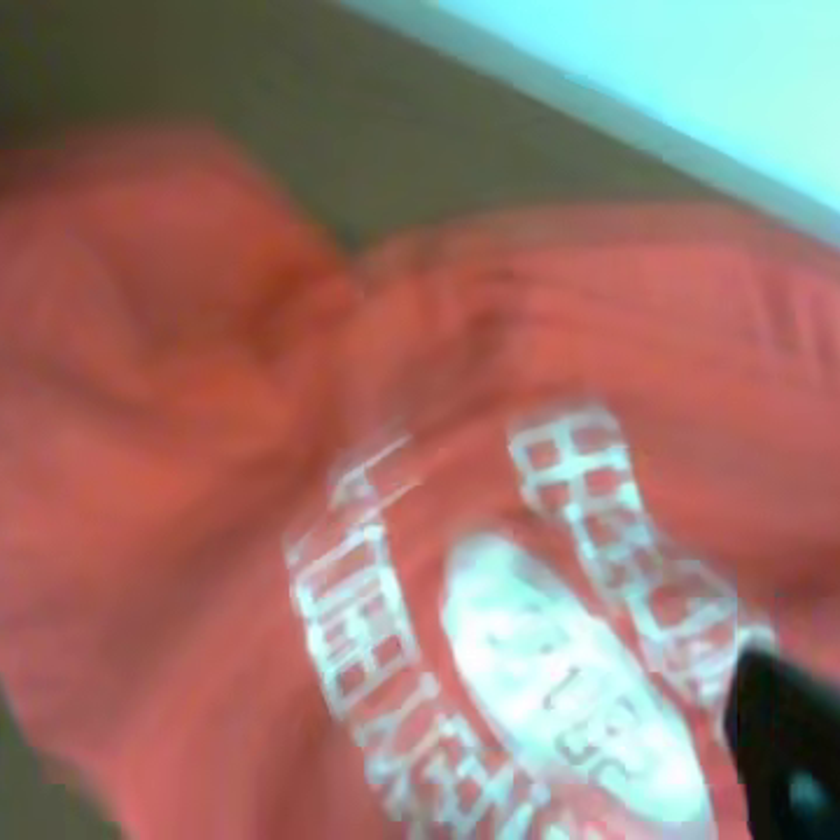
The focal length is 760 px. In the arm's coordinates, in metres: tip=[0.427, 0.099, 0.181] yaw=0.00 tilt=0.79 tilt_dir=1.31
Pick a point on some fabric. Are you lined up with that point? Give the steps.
Fabric: at (402, 502)
Going straight down, the gripper lands at: (228, 669)
Error right in the picture: about 0.065 m
Error up in the picture: about 0.065 m
Picture right, in the arm's axes = (cos(yaw), sin(yaw)) = (cos(0.00), sin(0.00)) = (1.000, 0.000)
Picture up, in the arm's axes = (-sin(yaw), cos(yaw)) = (0.000, 1.000)
Move = error right * picture right + error up * picture up = 0.065 * (1.000, 0.000) + 0.065 * (0.000, 1.000) = (0.065, 0.065) m
Target = tip + move = (0.427, 0.099) + (0.065, 0.065) = (0.492, 0.164) m
Distance to move = sqrt(0.065^2 + 0.065^2) = 0.092 m
Lined up (within 0.02 m)? 0.092 >= 0.02, so no
